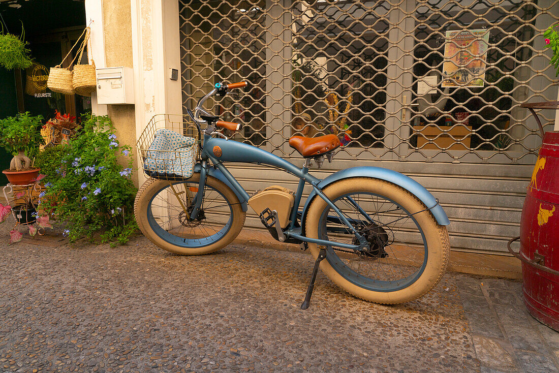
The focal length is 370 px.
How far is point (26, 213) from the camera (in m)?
4.090
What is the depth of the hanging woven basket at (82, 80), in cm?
415.6
